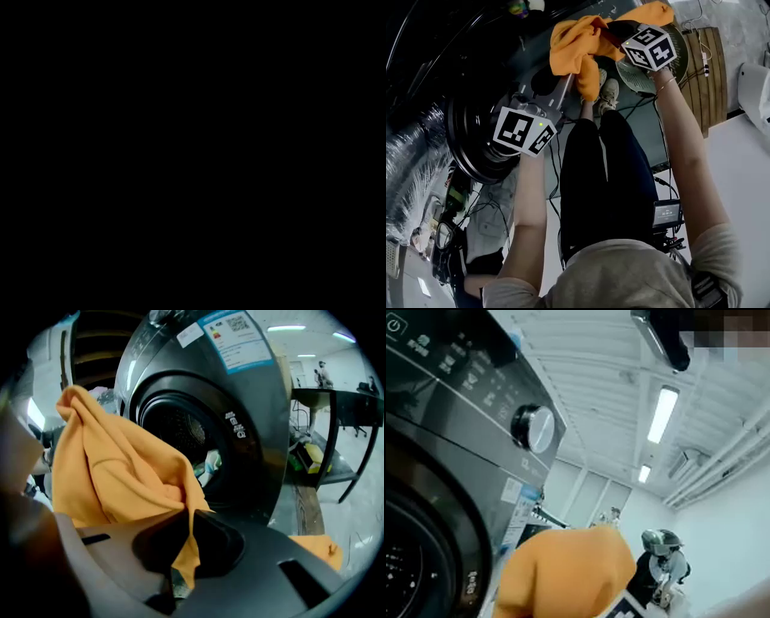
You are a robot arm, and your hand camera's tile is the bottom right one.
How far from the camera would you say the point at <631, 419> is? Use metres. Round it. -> Around 3.2 metres.
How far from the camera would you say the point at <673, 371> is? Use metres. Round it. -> Around 2.0 metres.
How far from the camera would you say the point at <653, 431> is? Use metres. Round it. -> Around 2.6 metres.
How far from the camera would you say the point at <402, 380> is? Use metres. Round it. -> Around 0.1 metres.
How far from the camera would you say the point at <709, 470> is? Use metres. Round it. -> Around 2.8 metres.
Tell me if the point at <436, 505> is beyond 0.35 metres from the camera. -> No.
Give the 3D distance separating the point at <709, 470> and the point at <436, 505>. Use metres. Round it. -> They're about 3.4 metres apart.
